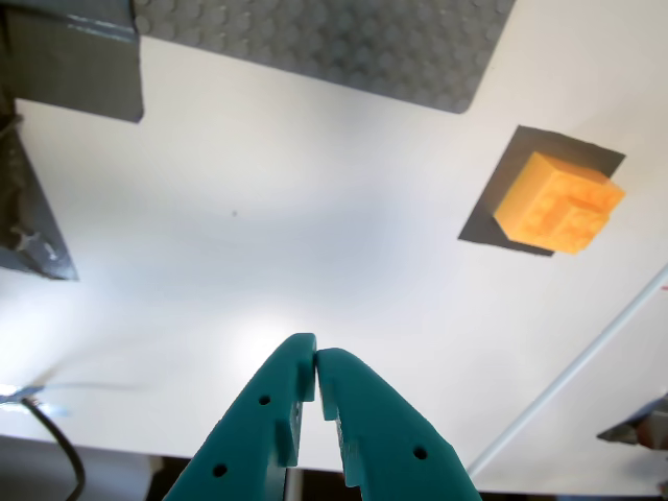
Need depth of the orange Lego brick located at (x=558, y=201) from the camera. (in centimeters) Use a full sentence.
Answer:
The orange Lego brick located at (x=558, y=201) sits 13.2 cm from the camera.
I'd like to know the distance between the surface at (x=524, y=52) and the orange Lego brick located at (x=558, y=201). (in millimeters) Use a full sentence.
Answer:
The direct distance between the surface at (x=524, y=52) and the orange Lego brick located at (x=558, y=201) works out to 52 mm.
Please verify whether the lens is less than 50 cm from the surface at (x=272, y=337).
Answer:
yes
